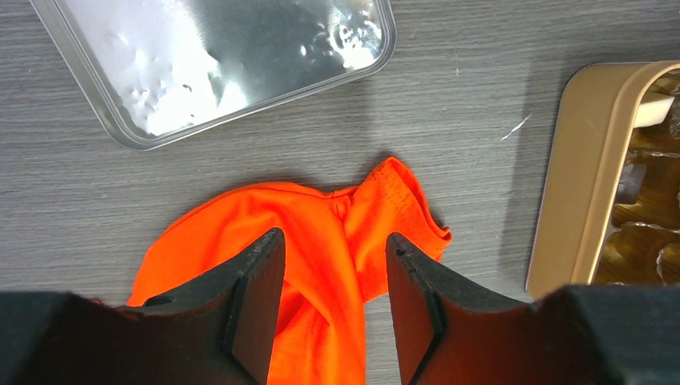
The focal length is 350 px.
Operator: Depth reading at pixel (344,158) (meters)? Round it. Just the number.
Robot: 0.23
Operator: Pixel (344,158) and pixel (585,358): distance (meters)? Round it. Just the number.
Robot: 0.21
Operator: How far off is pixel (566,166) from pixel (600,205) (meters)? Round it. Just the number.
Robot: 0.04
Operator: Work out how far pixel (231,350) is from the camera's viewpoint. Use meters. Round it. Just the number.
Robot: 0.07
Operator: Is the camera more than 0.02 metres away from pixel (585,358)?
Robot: Yep
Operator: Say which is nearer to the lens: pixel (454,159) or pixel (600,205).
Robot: pixel (600,205)
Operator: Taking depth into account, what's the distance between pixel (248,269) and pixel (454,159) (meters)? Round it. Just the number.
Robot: 0.18
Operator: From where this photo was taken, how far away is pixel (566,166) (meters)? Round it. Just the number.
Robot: 0.22
